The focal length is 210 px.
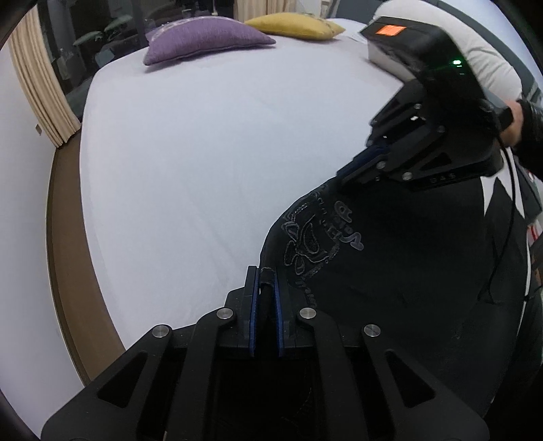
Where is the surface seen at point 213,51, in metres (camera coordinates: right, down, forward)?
(-0.149, -0.476, 0.432)

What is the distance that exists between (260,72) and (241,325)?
433 mm

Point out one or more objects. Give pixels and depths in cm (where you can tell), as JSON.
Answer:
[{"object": "white bed", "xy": [204, 152], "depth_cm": 21.3}, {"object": "purple pillow", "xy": [204, 37]}, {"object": "rolled white duvet", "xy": [482, 57]}, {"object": "black pants", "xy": [390, 272], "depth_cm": 17.3}, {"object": "yellow pillow", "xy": [292, 24]}]

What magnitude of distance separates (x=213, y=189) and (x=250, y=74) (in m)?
0.298

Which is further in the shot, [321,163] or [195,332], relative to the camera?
[321,163]

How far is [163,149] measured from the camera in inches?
8.48

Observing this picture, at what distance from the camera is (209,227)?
0.169m

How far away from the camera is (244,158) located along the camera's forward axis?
210 mm

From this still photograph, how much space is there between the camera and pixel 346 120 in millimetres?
268

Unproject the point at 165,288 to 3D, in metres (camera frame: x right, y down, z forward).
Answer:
(-0.076, 0.050, 0.141)

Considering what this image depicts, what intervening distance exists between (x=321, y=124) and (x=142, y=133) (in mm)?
244

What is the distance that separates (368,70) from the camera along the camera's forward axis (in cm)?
45.2

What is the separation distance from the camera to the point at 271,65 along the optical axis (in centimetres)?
37.3

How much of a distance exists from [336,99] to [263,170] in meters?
0.223

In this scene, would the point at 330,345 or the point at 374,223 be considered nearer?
the point at 330,345

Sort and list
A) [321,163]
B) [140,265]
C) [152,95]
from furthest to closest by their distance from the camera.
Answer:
[152,95] > [321,163] > [140,265]

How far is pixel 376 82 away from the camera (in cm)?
39.9

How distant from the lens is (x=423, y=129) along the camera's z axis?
0.383ft
